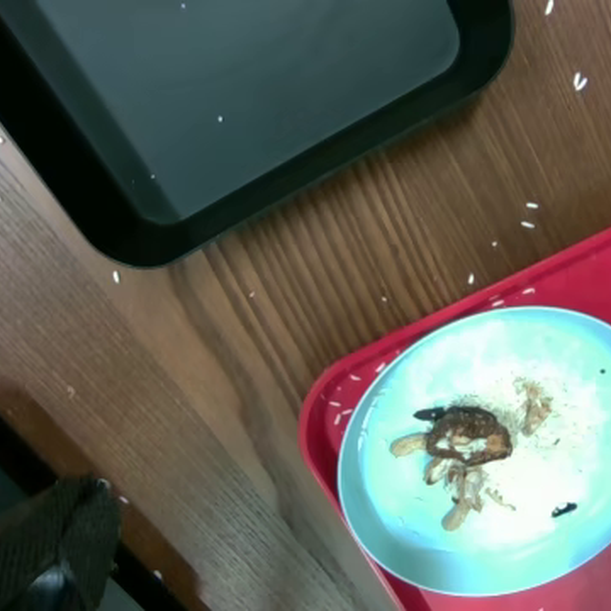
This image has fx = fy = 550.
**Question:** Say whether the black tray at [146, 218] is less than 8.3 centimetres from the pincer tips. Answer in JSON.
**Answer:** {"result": false}

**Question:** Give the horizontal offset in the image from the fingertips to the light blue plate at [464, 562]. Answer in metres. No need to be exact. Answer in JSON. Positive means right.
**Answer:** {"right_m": 0.05}

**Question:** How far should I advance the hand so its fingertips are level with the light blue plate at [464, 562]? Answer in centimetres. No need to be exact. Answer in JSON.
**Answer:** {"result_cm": 16}

